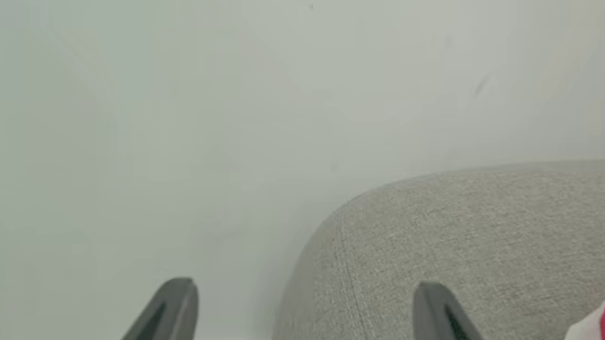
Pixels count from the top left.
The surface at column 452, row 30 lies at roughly 0.450 meters from the camera.
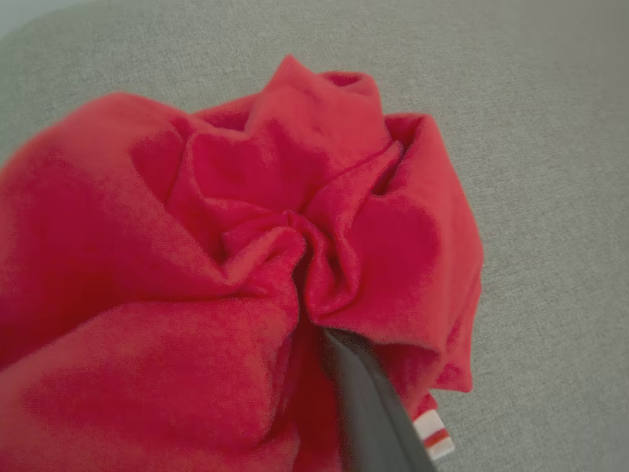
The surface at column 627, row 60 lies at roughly 0.268 meters from the camera.
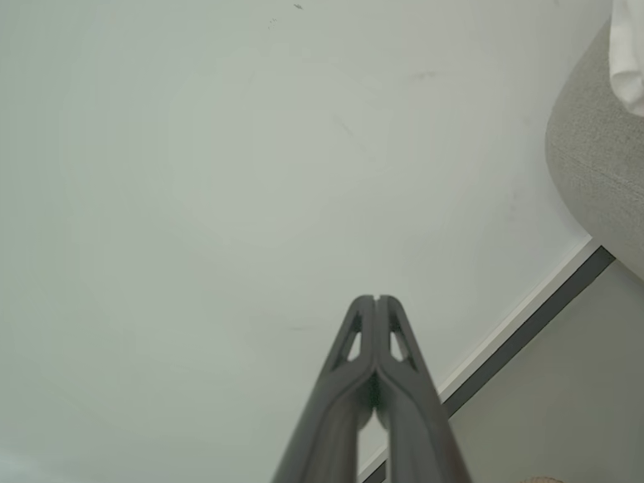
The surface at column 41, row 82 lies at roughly 0.558 meters from the camera.
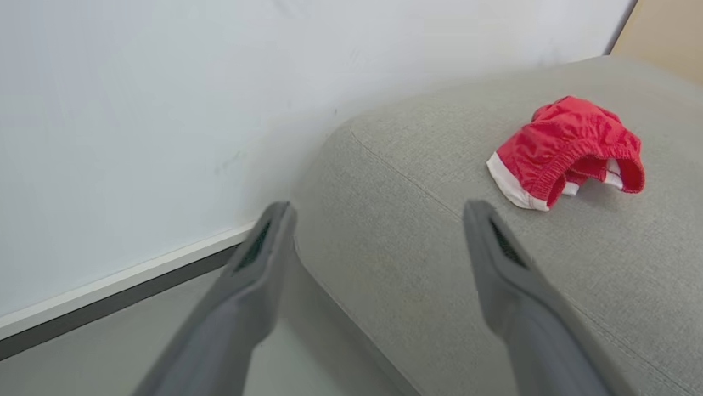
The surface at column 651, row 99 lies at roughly 0.704 meters from the camera.
